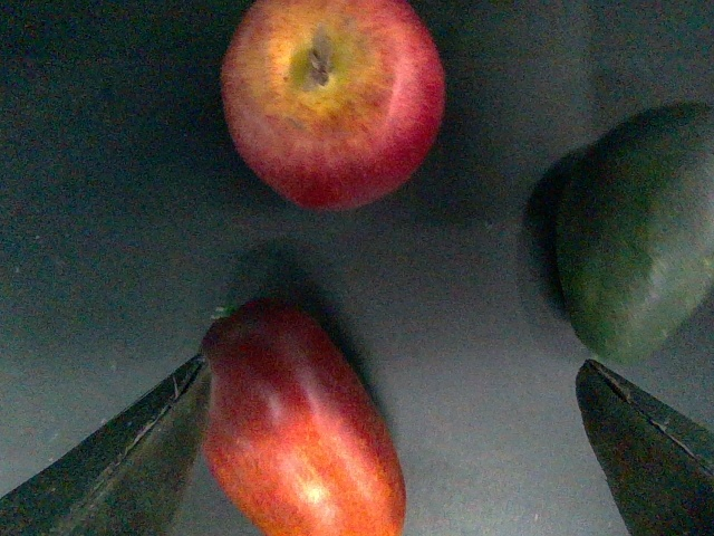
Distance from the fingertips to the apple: 0.082 m.
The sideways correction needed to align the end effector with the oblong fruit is 0.027 m left.
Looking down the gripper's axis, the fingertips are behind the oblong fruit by 0.026 m.
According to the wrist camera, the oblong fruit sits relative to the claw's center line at 0.052 m down.
